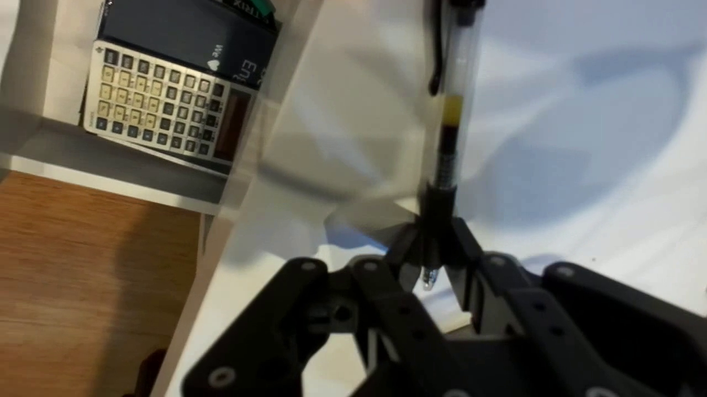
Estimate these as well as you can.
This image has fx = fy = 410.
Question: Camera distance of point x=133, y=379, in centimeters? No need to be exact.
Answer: 119 centimeters

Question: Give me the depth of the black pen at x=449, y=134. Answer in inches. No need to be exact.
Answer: 5 inches

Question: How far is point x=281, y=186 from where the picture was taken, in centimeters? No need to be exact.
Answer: 14 centimeters

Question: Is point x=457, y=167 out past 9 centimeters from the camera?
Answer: yes

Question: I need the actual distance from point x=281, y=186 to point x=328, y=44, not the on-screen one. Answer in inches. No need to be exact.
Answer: 2 inches

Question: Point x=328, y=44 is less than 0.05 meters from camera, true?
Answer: no

